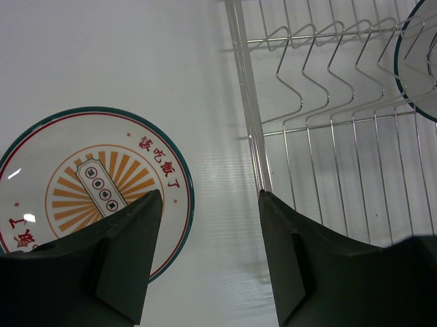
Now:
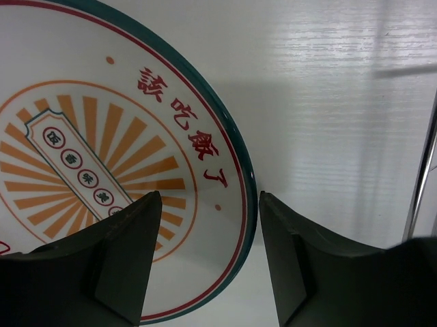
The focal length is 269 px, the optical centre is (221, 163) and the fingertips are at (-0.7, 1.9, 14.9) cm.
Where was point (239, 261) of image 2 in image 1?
[186, 232]
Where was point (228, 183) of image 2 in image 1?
[180, 185]
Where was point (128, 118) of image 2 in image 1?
[131, 161]
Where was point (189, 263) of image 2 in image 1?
[160, 240]
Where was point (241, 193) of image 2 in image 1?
[186, 191]
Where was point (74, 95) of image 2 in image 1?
[107, 151]
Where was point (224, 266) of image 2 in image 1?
[180, 235]
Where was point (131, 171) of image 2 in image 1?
[130, 188]
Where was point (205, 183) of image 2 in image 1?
[168, 189]
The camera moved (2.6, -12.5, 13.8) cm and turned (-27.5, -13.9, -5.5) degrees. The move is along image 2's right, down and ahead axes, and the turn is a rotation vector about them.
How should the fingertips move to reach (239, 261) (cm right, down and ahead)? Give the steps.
Same point in image 1: (186, 232)
Lens distortion: small
Without the rotation = (186, 232) rotated by (27.5, 13.9, 5.5) degrees = (253, 99)
Parallax in y = 99 − 261 = -162 px
Pixels from centre = 99 − 163 = -64 px
Depth = (focal length × move down − pixels from centre × move ahead) / parallax = (269 × (-12.5) − (-64) × 13.8) / (-162) = (-3362.5 − (-883.2)) / (-162) = -2479.3 / (-162) = 15.3 cm
Right of the camera = (x − centre x) × depth / focal length = (239 − 221) × 15.3 / 269 = 1.0 cm
Down from the camera = (y − centre y) × depth / focal length = (261 − 163) × 15.3 / 269 = 5.6 cm
Offset = (right, down, depth) − fingertips = (1.0, 5.6, 15.3) − (-0.7, 1.9, 14.9) = (1.7, 3.7, 0.4) cm
Between the fingers? no
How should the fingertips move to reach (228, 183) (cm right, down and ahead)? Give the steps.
Same point in image 1: (180, 185)
Lens distortion: small
Without the rotation = (180, 185) rotated by (27.5, 13.9, 5.5) degrees = (251, 48)
Parallax in y = 48 − 183 = -135 px
Pixels from centre = 48 − 163 = -115 px
Depth = (focal length × move down − pixels from centre × move ahead) / parallax = (269 × (-12.5) − (-115) × 13.8) / (-135) = (-3362.5 − (-1587)) / (-135) = -1775.5 / (-135) = 13.2 cm
Right of the camera = (x − centre x) × depth / focal length = (228 − 221) × 13.2 / 269 = 0.3 cm
Down from the camera = (y − centre y) × depth / focal length = (183 − 163) × 13.2 / 269 = 1.0 cm
Offset = (right, down, depth) − fingertips = (0.3, 1.0, 13.2) − (-0.7, 1.9, 14.9) = (1.0, -0.9, -1.7) cm
Between the fingers? no
